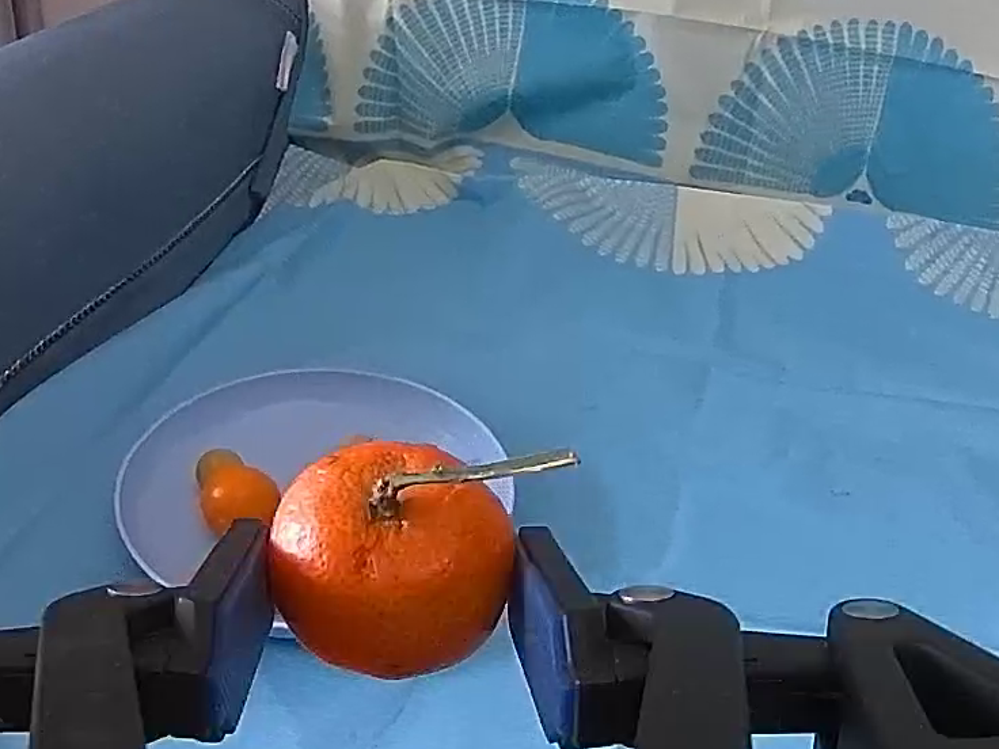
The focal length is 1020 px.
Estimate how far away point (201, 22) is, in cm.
79.3
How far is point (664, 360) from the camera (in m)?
0.621
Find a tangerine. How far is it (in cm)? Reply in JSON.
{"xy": [392, 561], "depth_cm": 12.8}
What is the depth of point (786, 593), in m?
0.446
